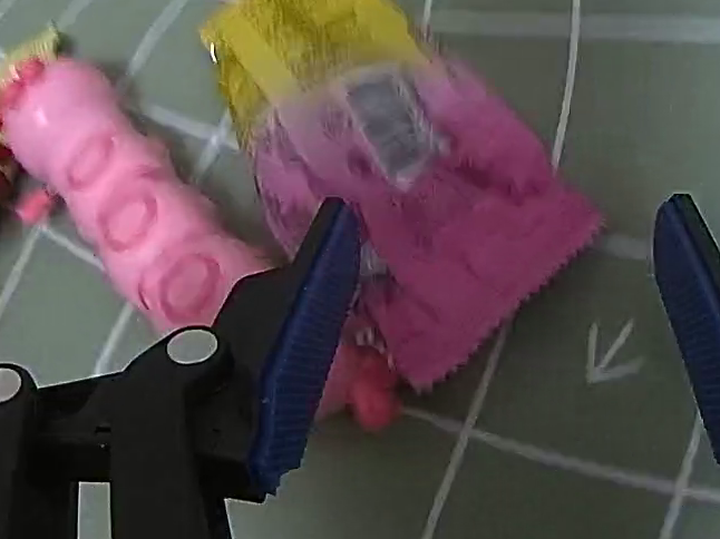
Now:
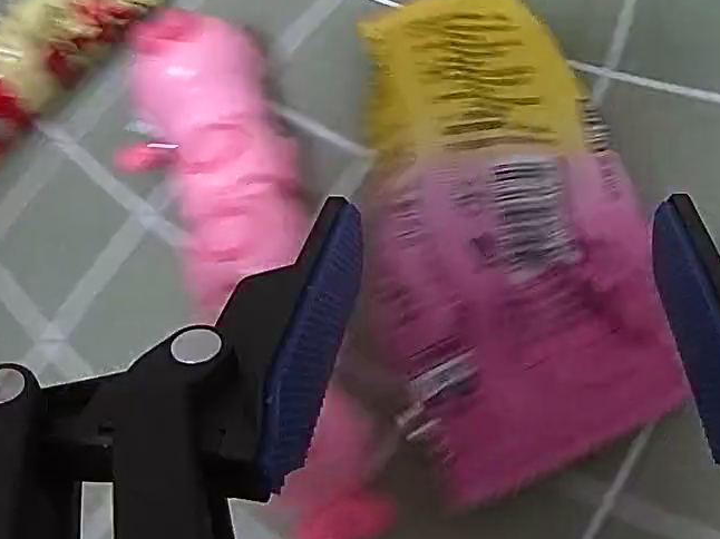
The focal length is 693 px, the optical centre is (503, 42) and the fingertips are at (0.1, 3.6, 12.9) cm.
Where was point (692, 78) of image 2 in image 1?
[499, 11]
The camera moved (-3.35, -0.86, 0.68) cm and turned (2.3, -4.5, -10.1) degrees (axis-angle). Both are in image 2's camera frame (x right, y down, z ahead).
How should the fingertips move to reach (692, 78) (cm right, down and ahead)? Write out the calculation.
In image 1: (499, 11)
Lens distortion: small
With the camera's turn undone = (499, 11) rotated by (-2.3, 4.5, 10.1) degrees = (556, 43)
Disparity in x = 556 - 692 = -136 px
Pixels from centre = 556 - 503 = 53 px
Depth = (focal length * move right - pixels from centre * move ahead) / disparity = (693 * (-3.35) - 53 * 0.68) / (-136) = (-2321.55 - 36.04) / (-136) = -2357.59 / (-136) = 17.3 cm
Right of the camera ~ 4.9 cm
Down from the camera ~ 0.9 cm
From the fingertips = (right, down, depth) - fingertips = (4.9, 0.9, 17.3) - (0.1, 3.6, 12.9) = (4.8, -2.7, 4.4) cm
Between the fingers? no
